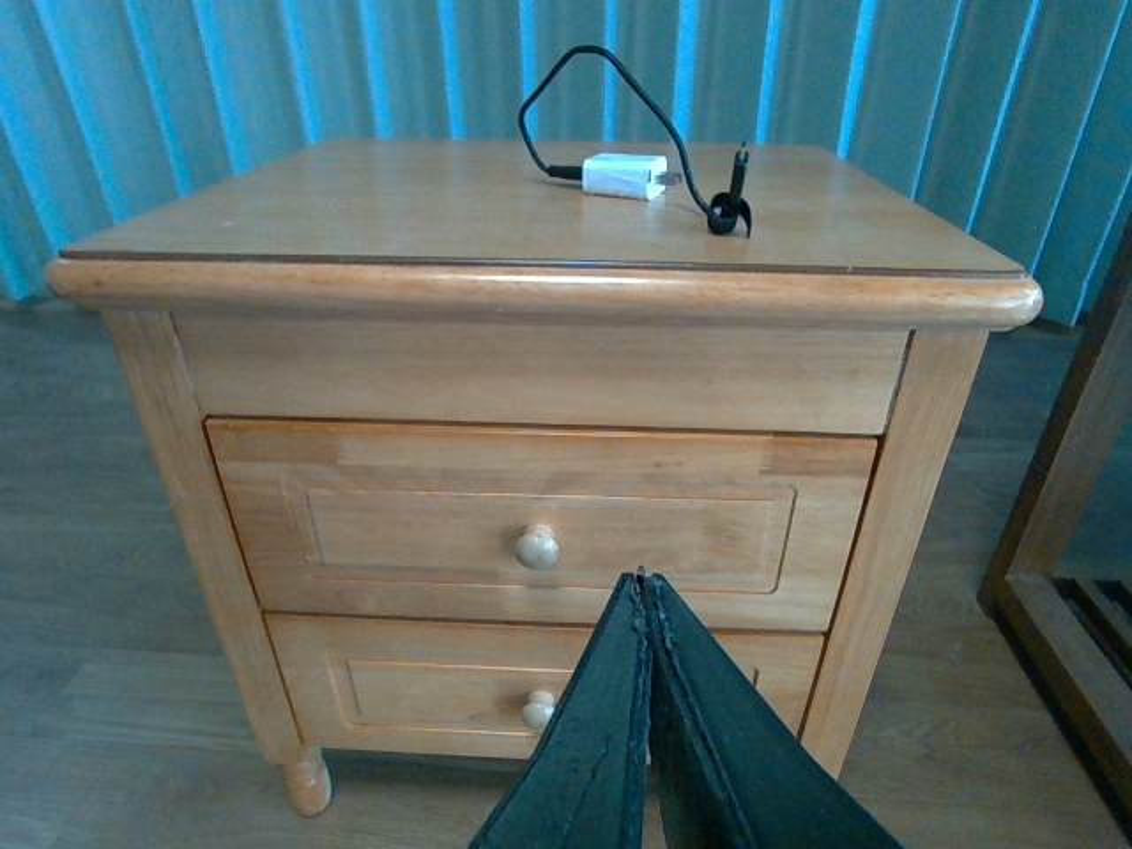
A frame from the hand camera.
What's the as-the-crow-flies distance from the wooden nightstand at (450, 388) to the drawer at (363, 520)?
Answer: 108 mm.
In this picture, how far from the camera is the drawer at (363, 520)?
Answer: 419 mm.
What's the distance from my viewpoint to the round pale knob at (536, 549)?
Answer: 400 mm.
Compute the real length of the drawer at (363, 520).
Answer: 368 mm.
